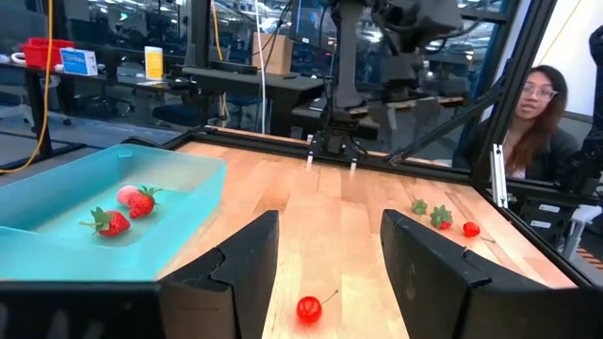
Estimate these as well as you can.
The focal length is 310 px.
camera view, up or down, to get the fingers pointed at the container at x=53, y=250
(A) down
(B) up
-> (A)
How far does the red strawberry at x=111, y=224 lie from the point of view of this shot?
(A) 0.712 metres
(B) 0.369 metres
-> (B)
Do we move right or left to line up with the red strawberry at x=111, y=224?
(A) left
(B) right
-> (A)
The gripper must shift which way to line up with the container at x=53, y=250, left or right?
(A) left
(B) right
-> (A)
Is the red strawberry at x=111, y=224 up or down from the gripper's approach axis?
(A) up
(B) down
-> (B)
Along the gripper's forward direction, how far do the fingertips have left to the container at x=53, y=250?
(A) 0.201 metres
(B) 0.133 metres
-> (B)
